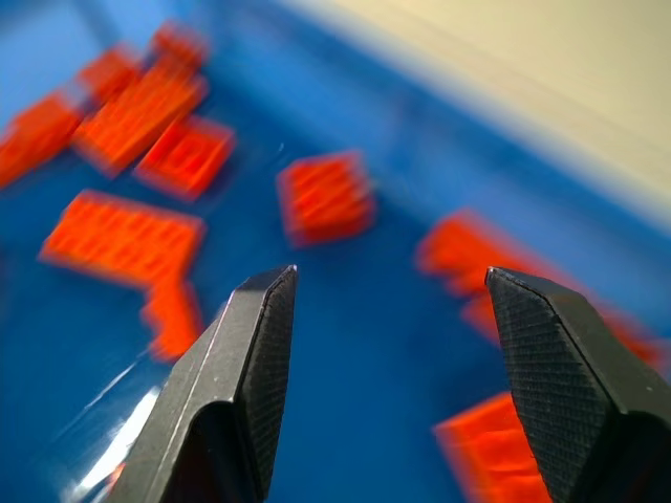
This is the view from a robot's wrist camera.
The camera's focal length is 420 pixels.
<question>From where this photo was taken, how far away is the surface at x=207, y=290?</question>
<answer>18.3 centimeters.</answer>
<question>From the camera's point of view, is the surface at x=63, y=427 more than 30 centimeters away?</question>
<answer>No.</answer>
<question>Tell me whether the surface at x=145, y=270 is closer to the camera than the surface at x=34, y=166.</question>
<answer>Yes.</answer>
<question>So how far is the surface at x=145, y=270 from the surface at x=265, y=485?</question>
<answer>13.8 centimeters.</answer>
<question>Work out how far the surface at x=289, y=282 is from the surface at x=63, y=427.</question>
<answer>13.6 centimeters.</answer>
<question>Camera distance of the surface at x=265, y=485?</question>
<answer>7.0 centimeters.</answer>
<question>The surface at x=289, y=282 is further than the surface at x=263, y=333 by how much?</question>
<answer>2.1 centimeters.</answer>
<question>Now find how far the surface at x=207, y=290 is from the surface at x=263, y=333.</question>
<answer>12.0 centimeters.</answer>
